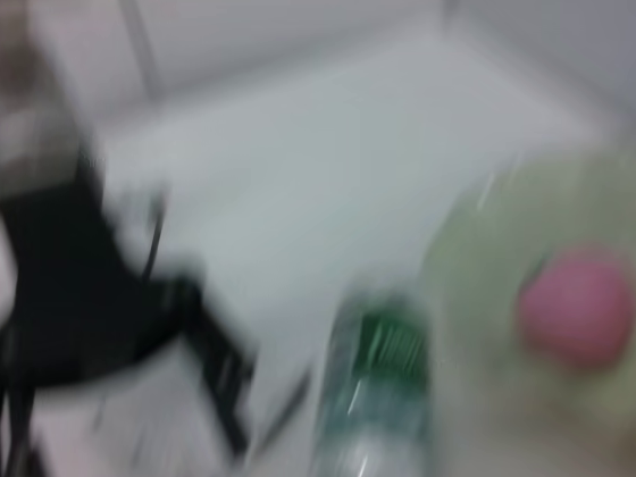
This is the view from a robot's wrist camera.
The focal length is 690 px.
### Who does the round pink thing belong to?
Can't tell from the photo.

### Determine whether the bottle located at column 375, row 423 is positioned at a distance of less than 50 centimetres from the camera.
Yes

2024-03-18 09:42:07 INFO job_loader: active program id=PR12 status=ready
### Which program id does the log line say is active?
The active program id is PR12.

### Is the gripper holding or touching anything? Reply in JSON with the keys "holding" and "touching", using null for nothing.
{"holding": null, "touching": null}

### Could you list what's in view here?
I can see a blurry black gripper-like device, a green and clear bottle-like object, and a round pink item on a pale green plate, all over a whitish surface.

